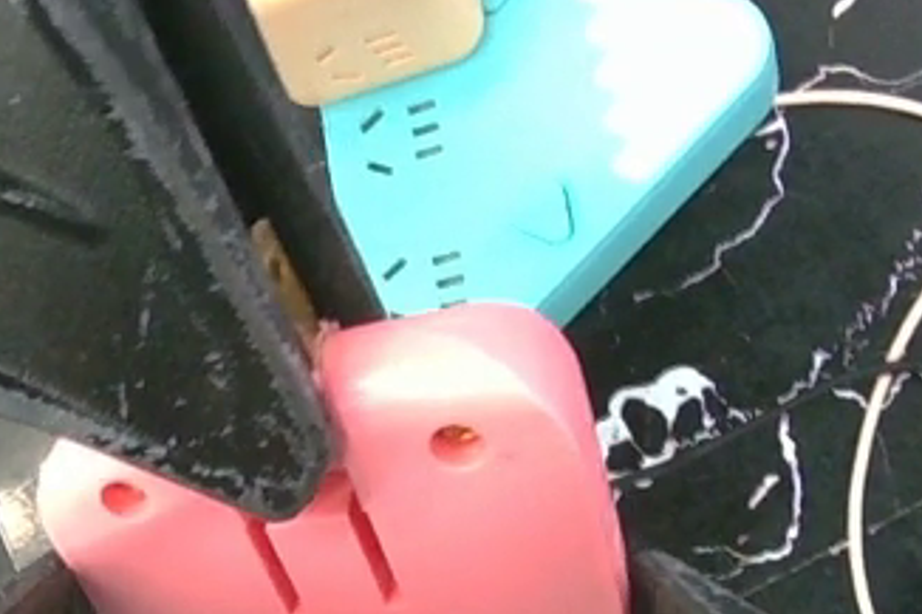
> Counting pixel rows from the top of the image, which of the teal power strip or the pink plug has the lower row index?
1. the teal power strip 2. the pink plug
1
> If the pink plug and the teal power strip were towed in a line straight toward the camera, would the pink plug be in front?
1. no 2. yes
2
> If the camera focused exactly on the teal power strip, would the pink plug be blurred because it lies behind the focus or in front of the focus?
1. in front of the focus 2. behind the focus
1
